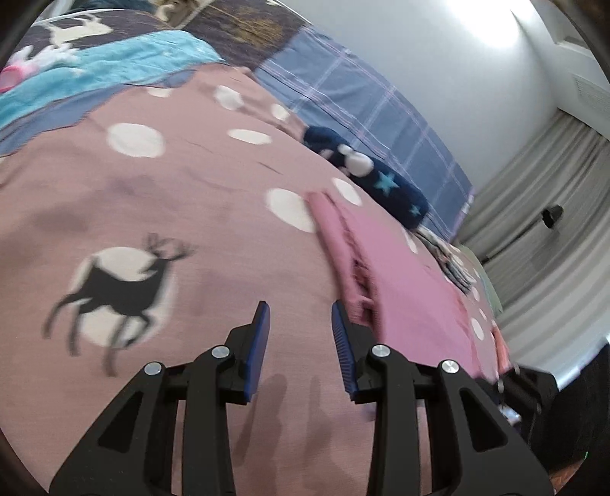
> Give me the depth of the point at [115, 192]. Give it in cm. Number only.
12.7
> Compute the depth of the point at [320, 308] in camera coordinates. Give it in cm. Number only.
18.1
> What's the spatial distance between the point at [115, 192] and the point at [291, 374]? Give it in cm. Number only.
17.5
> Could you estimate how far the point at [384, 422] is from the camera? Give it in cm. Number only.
4.3
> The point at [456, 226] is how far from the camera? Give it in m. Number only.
1.326
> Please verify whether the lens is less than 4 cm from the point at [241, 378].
no
